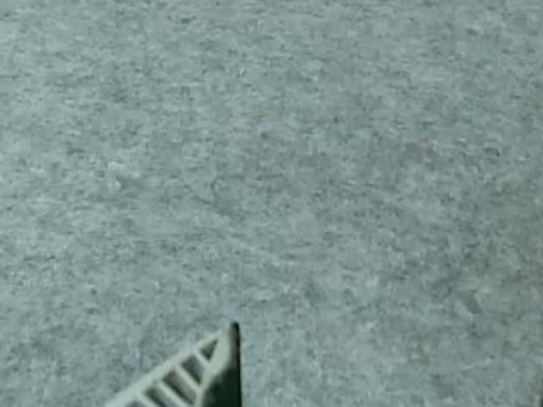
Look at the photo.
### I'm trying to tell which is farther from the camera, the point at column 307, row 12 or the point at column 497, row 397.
The point at column 307, row 12.

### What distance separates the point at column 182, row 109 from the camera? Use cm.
38.2 centimetres.

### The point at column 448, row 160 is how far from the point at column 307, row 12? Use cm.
13.7 centimetres.

